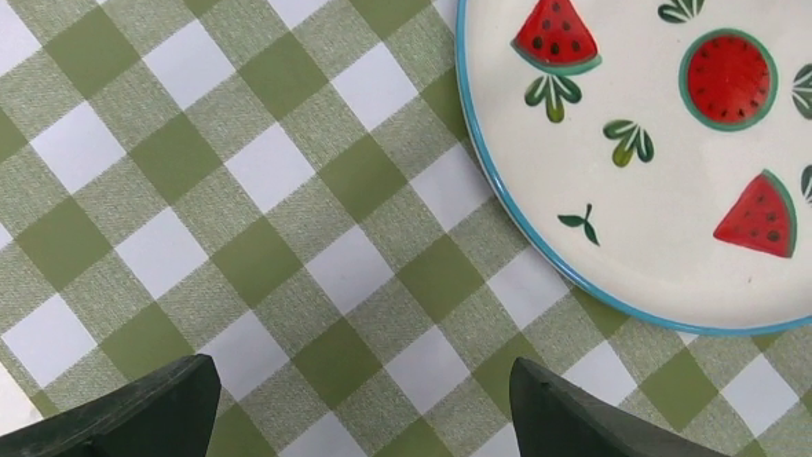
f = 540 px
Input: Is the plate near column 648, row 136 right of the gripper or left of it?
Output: right
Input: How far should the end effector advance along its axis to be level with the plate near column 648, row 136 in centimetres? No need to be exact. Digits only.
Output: 10
